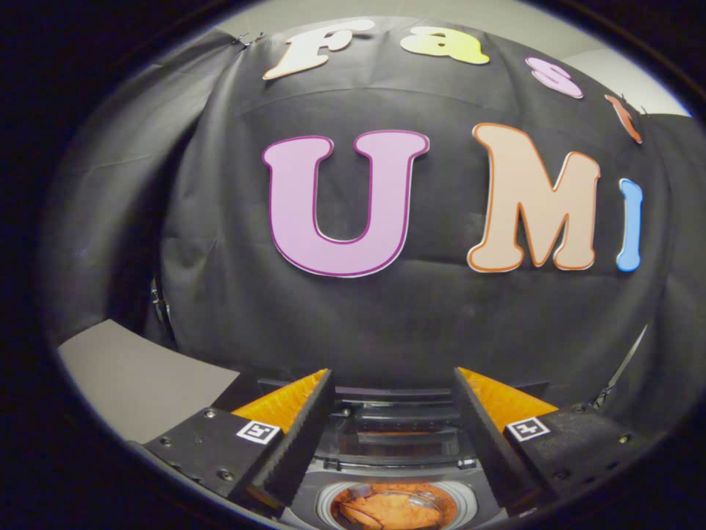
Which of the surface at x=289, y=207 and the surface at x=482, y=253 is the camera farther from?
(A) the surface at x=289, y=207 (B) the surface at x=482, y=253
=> A
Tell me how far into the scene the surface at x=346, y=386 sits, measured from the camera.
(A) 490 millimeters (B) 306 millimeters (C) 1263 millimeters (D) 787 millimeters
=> A
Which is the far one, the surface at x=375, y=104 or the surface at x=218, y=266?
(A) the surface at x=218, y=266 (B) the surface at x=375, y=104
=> A
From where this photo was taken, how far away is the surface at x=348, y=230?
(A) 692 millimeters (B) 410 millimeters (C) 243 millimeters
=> B
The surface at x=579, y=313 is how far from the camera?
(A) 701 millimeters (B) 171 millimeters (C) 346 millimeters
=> C
